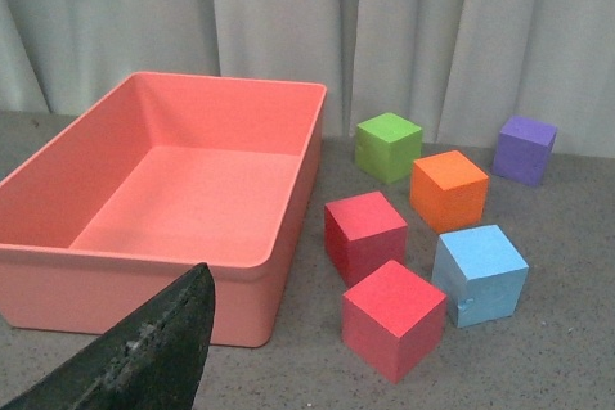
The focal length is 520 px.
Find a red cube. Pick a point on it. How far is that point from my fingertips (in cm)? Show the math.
Where the fingertips would meet: at (429, 283), depth ≈ 10.2 cm
Red cube: at (366, 230), depth ≈ 46.4 cm
Ahead = object depth - fingertip depth = 46.4 - 10.2 = 36.2 cm
Right of the fingertips ≈ -2.1 cm
Down from the fingertips ≈ 1.8 cm
Total distance = √(ahead² + right² + down²) = √(36.2² + (-2.1)² + 1.8²) = 36.3 cm
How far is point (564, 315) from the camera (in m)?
0.472
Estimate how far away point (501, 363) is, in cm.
42.2
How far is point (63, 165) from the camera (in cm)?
49.3
